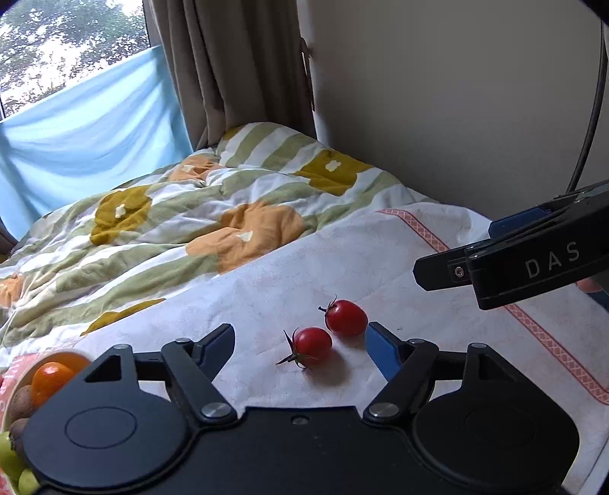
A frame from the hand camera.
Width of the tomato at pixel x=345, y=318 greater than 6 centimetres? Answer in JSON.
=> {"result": false}
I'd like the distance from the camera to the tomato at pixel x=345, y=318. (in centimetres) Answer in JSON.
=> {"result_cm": 23.4}
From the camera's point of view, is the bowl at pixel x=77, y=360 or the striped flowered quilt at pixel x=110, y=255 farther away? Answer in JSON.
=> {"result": "striped flowered quilt"}
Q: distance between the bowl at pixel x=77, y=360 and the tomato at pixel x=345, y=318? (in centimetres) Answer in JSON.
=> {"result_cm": 26.4}
